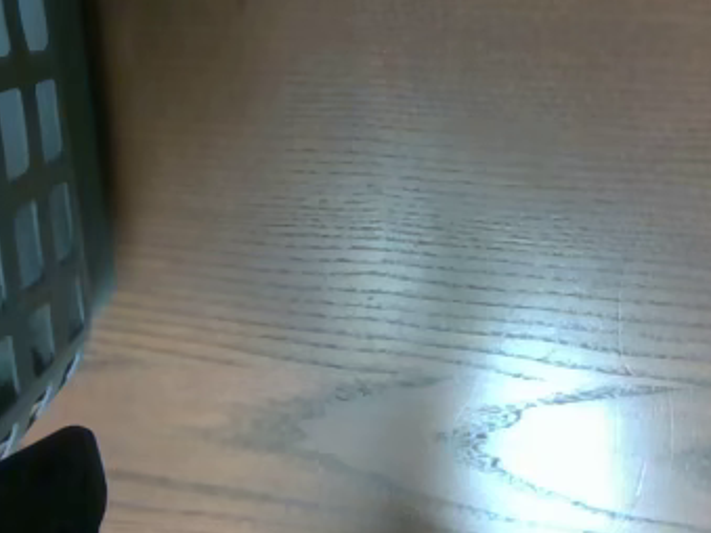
Query: Can you estimate how far the point at (273, 439) is from the point at (554, 160), in inches? Roughly is fine.
Result: 7 inches.
Query: Please give distance of the point at (498, 370) from the point at (51, 340). I need it in inches. Roughly is fine.
Result: 7 inches.
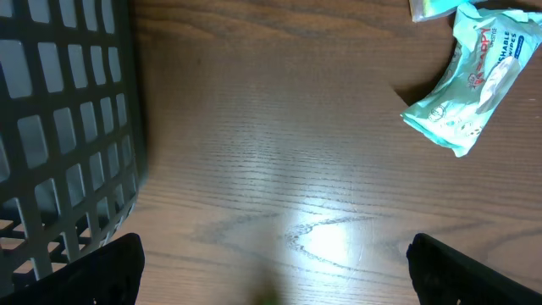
Query: Can you estimate how far the point at (417, 268) is from the point at (150, 241), in inches? Roughly is fine.
Result: 13 inches.
Query: Please give distance of the point at (262, 215) from the point at (525, 80). I need it in inches. Roughly is fine.
Result: 11 inches.
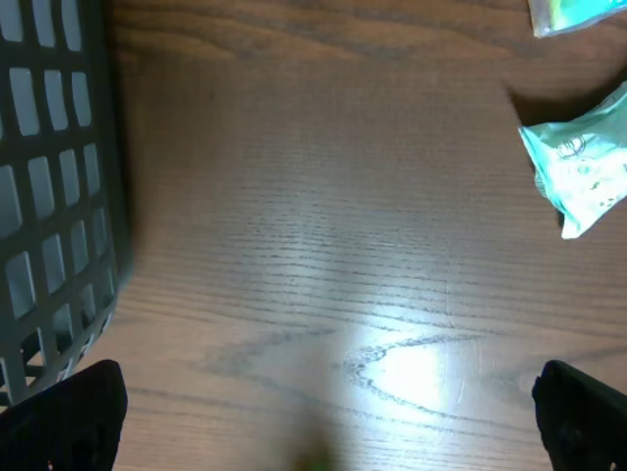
Query: Can you estimate how far the point at (412, 194) is from the point at (120, 285), in inches? Roughly is fine.
Result: 8 inches.
Query: Please give distance of the point at (239, 363) from the point at (579, 130). I need it in inches. Roughly is fine.
Result: 11 inches.
